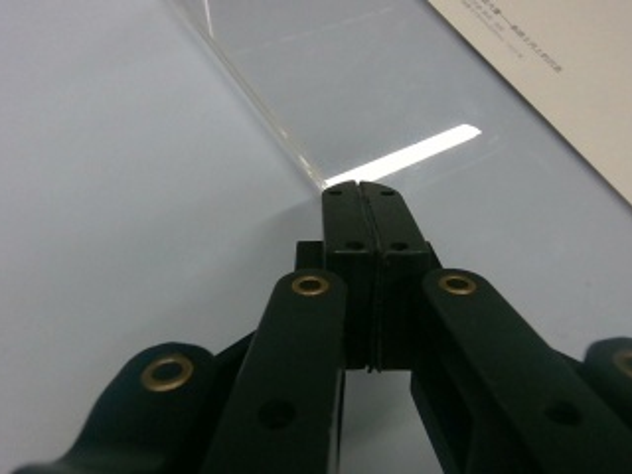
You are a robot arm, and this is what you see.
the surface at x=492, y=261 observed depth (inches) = 6.5
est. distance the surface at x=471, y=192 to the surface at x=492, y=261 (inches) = 1.2
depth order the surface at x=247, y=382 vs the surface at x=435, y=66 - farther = surface at x=435, y=66
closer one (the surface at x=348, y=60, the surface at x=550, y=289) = surface at x=550, y=289
